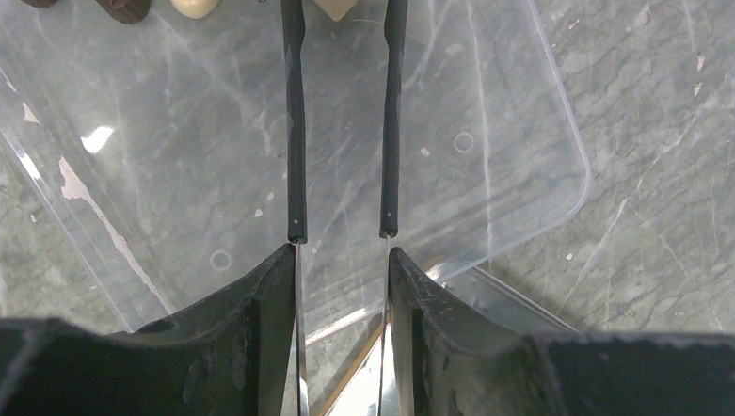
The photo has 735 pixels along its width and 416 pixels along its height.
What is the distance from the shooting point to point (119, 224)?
0.203 meters

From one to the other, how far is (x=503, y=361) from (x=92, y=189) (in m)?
0.221

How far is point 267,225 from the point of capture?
0.700 feet

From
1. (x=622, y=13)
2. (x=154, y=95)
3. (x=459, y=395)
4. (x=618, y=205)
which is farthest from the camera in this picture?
(x=618, y=205)

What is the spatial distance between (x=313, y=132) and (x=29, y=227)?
150 millimetres

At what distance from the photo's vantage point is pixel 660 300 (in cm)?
25.4

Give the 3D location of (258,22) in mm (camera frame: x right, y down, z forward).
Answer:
(-53, -90, 194)

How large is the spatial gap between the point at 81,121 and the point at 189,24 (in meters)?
0.071

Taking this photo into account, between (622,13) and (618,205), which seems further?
(618,205)

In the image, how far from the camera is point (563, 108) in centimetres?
22.3

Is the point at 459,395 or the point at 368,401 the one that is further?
the point at 368,401

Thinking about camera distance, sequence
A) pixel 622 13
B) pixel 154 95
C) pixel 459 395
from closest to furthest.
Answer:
pixel 459 395, pixel 154 95, pixel 622 13

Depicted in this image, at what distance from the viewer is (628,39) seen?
22.0 centimetres

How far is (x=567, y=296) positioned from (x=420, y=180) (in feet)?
0.381

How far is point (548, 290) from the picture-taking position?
9.54 inches

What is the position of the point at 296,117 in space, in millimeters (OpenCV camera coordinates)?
(-26, -34, 151)

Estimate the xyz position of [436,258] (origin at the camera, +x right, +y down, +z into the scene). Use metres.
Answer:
(0.038, 0.028, 0.229)

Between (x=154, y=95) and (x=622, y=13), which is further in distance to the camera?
(x=622, y=13)

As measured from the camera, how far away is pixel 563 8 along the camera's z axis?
0.213m

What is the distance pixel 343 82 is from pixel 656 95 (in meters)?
0.176

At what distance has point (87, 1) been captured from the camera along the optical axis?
0.600 ft

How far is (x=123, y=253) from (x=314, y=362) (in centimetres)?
11.8

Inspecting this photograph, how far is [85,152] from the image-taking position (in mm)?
195
